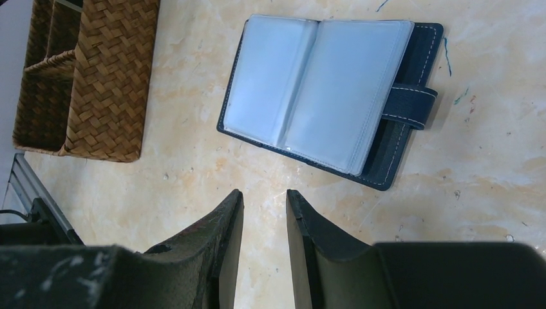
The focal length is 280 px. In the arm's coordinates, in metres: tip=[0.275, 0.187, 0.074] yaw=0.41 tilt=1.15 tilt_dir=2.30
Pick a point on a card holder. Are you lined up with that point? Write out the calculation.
Card holder: at (410, 101)
Where the gripper would land if it went straight down: (316, 198)
Offset right in the image ≈ 0.068 m
Offset up in the image ≈ 0.051 m
Image right, in the arm's axes = (cos(yaw), sin(yaw)) = (cos(0.41), sin(0.41)) = (0.917, 0.399)
Image up, in the arm's axes = (-sin(yaw), cos(yaw)) = (-0.399, 0.917)
Move = offset right · image right + offset up · image up = 0.068 · (0.917, 0.399) + 0.051 · (-0.399, 0.917) = (0.042, 0.074) m
New position = tip + move = (0.275, 0.187) + (0.042, 0.074) = (0.317, 0.261) m
Length of the move = √(0.042² + 0.074²) = 0.085 m
Lined up (within 0.02 m)? 0.085 ≥ 0.02, so no
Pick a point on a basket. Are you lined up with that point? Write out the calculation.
Basket: at (80, 116)
Where the gripper would land if it went straight down: (316, 198)
Offset right in the image ≈ -0.225 m
Offset up in the image ≈ 0.084 m
Image right, in the arm's axes = (cos(yaw), sin(yaw)) = (cos(0.41), sin(0.41)) = (0.917, 0.399)
Image up, in the arm's axes = (-sin(yaw), cos(yaw)) = (-0.399, 0.917)
Move = offset right · image right + offset up · image up = -0.225 · (0.917, 0.399) + 0.084 · (-0.399, 0.917) = (-0.240, -0.013) m
New position = tip + move = (0.275, 0.187) + (-0.240, -0.013) = (0.035, 0.174) m
Length of the move = √((-0.240)² + (-0.013)²) = 0.240 m
Lined up (within 0.02 m)? 0.240 ≥ 0.02, so no
